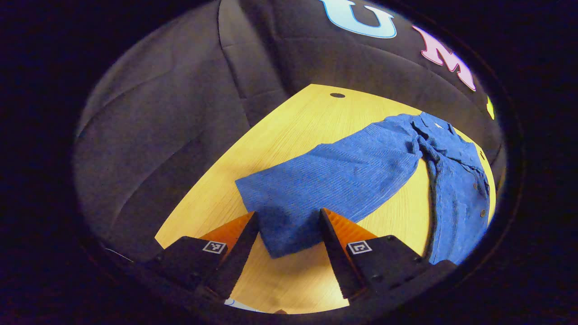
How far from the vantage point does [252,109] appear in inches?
26.12

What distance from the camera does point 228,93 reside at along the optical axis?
1.689ft

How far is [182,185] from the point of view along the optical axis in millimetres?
532

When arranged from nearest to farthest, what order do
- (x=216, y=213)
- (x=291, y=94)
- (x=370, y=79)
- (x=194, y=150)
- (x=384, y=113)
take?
(x=216, y=213), (x=384, y=113), (x=370, y=79), (x=194, y=150), (x=291, y=94)

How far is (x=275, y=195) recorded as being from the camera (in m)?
0.16

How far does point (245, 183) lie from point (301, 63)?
62.1cm

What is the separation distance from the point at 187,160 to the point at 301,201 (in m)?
0.58

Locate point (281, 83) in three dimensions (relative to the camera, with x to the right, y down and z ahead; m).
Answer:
(-0.037, -0.469, 0.609)

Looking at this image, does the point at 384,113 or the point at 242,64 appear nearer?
the point at 384,113

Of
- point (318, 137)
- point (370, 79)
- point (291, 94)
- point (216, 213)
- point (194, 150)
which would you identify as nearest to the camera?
point (216, 213)

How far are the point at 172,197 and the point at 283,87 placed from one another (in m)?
0.82

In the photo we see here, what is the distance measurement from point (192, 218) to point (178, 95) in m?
0.51

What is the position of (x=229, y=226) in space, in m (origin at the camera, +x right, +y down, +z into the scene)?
(-0.047, 0.053, 0.098)

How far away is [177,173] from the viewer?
491 mm

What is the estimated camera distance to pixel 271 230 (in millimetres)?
131

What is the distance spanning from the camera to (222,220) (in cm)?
14.8

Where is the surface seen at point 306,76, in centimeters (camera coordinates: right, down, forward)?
(8.1, -46.4, 53.3)

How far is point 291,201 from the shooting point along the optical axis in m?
0.15

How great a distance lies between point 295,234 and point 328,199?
5.6cm

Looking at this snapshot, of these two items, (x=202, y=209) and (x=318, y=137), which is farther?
(x=318, y=137)

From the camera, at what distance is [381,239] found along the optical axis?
63 millimetres

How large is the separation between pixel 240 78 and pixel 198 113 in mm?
261
